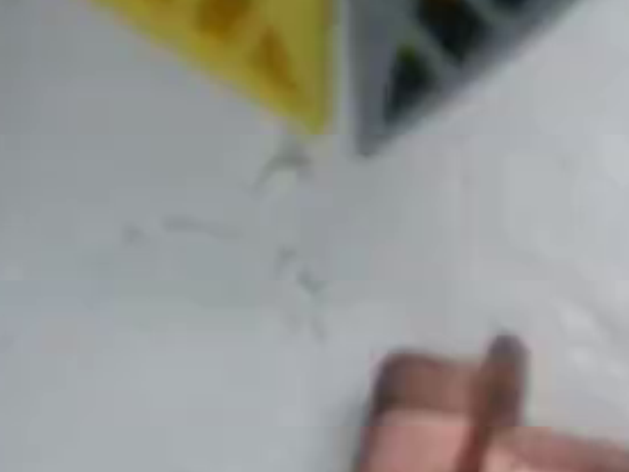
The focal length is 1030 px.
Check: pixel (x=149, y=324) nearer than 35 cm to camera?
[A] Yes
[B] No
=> A
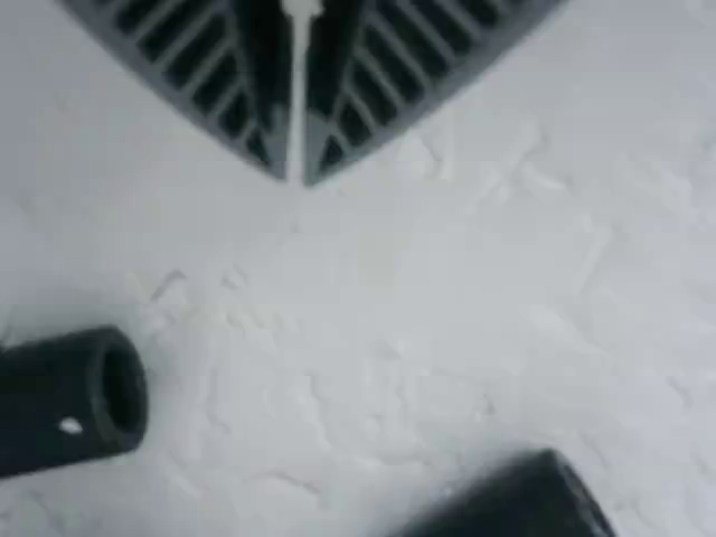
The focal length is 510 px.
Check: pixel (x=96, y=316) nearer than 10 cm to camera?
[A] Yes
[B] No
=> B
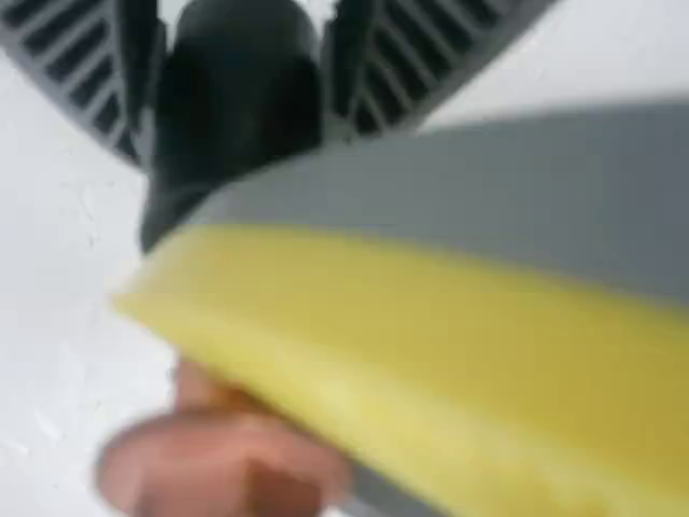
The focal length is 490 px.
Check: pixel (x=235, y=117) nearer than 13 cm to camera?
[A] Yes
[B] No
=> A
